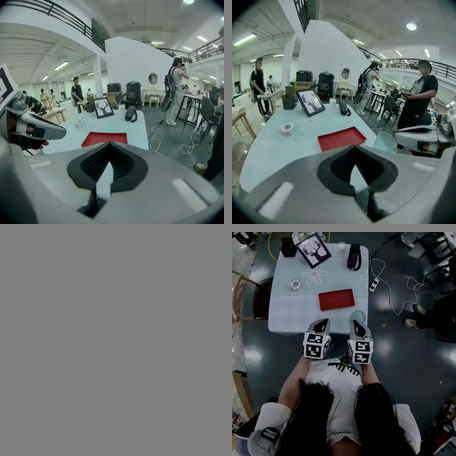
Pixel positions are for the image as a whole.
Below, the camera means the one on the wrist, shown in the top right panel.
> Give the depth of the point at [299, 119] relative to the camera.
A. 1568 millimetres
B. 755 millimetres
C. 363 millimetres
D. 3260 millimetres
C. 363 millimetres
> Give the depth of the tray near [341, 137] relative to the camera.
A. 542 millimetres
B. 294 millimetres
B. 294 millimetres
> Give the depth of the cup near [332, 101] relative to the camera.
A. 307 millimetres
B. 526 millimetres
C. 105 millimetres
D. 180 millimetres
B. 526 millimetres
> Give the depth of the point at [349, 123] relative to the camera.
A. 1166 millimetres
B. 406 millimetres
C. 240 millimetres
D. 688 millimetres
B. 406 millimetres
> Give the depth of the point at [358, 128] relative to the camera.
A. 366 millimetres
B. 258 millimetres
A. 366 millimetres
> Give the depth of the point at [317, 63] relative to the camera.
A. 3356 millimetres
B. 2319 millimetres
B. 2319 millimetres
